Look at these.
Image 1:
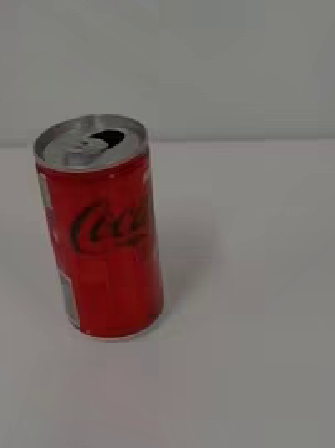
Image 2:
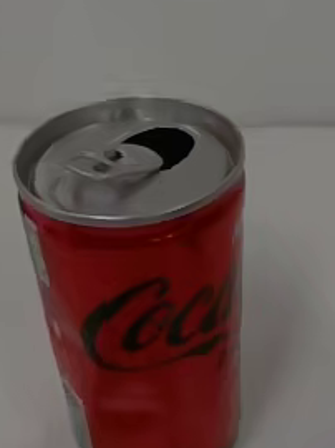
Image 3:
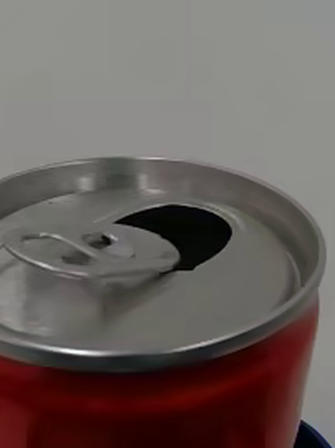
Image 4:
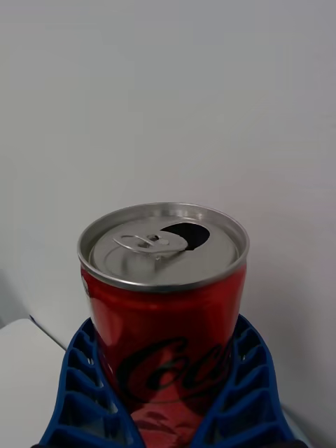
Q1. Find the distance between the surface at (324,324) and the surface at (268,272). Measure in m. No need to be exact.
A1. 0.04

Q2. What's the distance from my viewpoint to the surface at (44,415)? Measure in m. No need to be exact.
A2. 0.45

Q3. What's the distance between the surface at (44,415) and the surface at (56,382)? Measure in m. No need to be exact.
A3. 0.06

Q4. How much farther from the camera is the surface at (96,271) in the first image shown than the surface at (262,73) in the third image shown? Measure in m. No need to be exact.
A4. 0.06

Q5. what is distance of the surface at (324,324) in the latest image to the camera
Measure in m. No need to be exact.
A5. 0.15

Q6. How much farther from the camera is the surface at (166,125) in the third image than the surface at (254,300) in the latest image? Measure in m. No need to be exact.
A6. 0.09

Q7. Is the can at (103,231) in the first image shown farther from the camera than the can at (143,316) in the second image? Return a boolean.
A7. true

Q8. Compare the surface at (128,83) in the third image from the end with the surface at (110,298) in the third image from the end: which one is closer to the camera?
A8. surface at (110,298) in the third image from the end

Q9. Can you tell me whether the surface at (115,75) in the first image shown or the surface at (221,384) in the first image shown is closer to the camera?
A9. surface at (221,384) in the first image shown

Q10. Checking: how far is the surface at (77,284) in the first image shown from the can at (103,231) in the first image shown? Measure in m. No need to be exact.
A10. 0.04

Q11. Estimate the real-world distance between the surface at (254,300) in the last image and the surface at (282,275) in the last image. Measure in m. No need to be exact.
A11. 0.03

